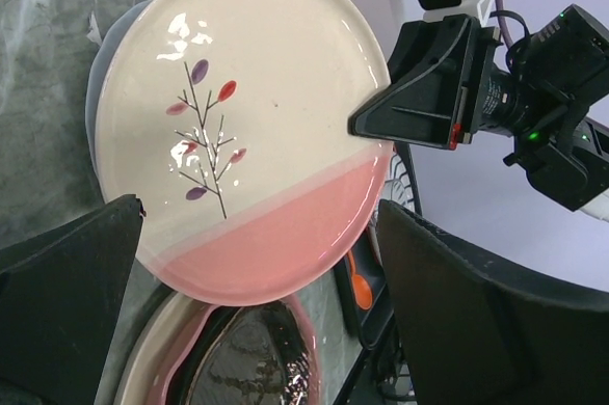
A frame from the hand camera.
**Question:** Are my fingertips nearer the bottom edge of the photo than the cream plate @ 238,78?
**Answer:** Yes.

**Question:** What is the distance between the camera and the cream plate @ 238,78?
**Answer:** 23.8 cm.

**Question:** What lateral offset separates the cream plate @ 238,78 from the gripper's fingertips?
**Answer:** 1.7 cm left.

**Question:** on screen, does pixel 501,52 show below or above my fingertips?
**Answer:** Above.

